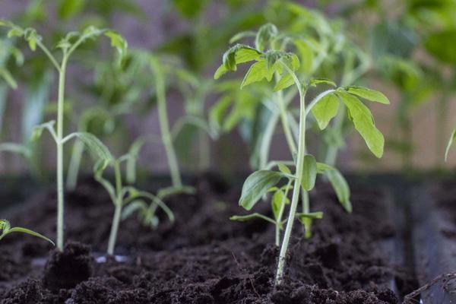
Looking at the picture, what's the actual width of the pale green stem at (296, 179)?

3 mm

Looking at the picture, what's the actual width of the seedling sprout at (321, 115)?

71 mm

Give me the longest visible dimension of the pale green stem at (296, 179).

93 mm

